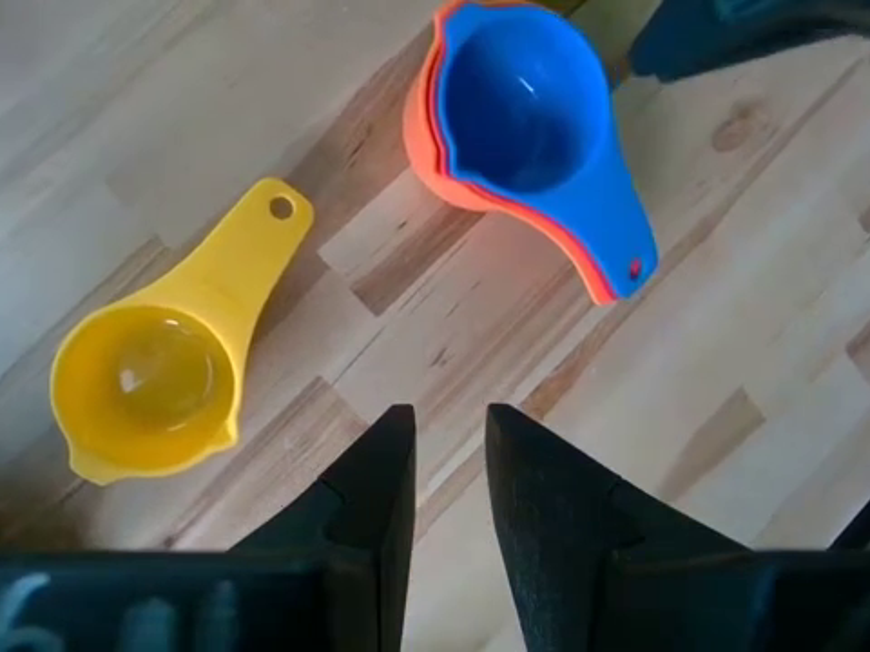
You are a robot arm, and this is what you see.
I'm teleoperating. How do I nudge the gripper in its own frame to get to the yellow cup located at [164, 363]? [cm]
12.0cm left, then 5.0cm down, then 15.0cm forward
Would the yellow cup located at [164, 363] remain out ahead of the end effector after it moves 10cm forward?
yep
